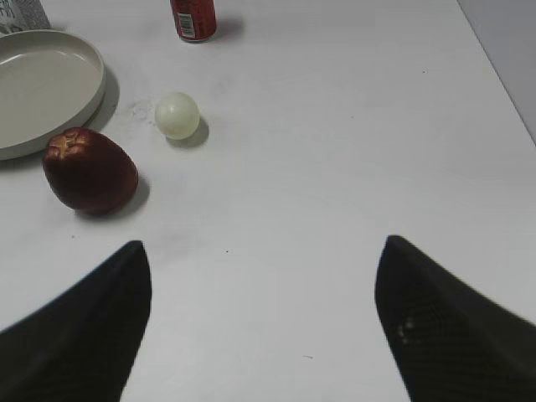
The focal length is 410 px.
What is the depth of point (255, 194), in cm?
39.6
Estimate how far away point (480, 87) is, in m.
0.471
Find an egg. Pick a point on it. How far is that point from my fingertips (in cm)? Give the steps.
Where the fingertips would meet: at (265, 271), depth ≈ 12.1 cm
Egg: at (177, 115), depth ≈ 41.0 cm
Forward = object depth - fingertip depth = 41.0 - 12.1 = 28.9 cm
Right of the fingertips ≈ -9.0 cm
Down from the fingertips ≈ -9.5 cm
Distance = √(forward² + right² + down²) = √(28.9² + (-9.0)² + (-9.5)²) = 31.7 cm
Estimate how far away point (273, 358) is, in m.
0.303
